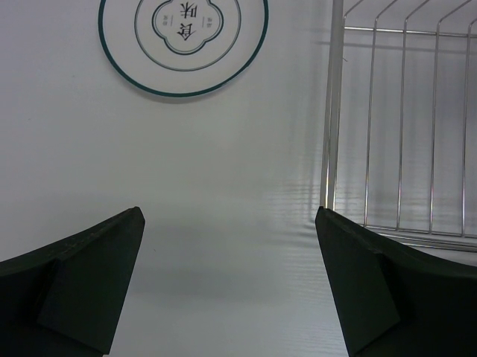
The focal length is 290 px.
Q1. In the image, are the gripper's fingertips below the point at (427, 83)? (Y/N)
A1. Y

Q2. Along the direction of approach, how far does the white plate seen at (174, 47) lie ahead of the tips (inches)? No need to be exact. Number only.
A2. 9

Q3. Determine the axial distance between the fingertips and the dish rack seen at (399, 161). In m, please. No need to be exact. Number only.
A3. 0.12

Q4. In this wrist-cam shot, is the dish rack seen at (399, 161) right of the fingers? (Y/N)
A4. Y

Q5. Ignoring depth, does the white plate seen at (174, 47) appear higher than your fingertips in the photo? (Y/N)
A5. Y

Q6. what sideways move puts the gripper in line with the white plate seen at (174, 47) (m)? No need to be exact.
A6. left 0.06

